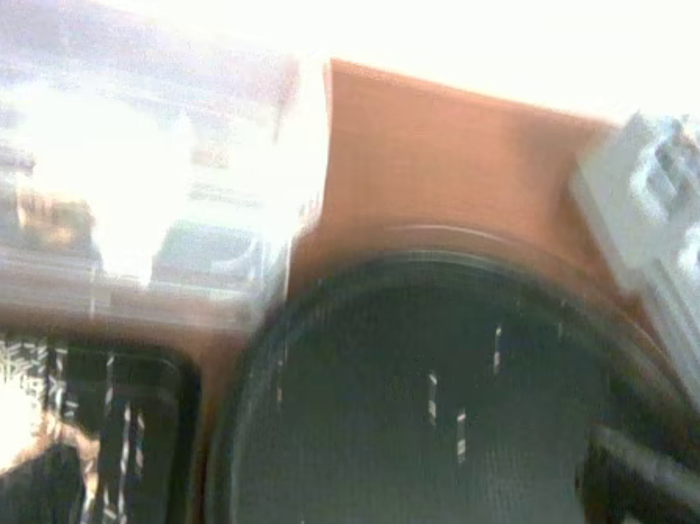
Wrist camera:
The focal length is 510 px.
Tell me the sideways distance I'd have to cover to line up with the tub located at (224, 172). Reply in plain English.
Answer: 82 mm left.
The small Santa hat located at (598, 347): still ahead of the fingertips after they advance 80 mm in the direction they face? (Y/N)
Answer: The camera can't see the small Santa hat from here.
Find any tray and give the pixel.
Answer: (130, 423)
